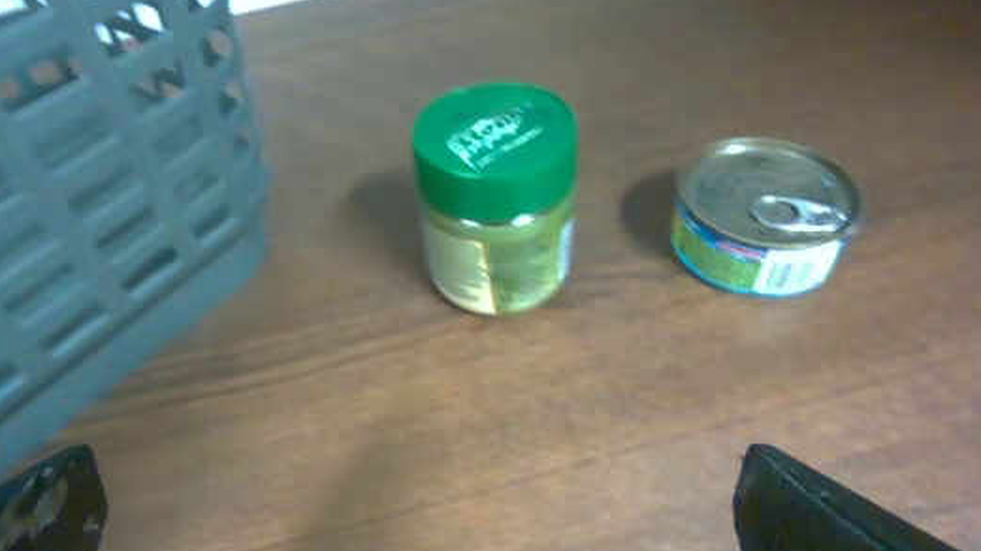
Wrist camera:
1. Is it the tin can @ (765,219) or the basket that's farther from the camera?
the tin can
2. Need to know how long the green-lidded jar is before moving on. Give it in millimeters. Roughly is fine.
approximately 100 mm
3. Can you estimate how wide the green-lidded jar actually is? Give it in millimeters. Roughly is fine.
approximately 60 mm
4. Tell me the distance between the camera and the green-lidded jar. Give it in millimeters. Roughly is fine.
approximately 242 mm
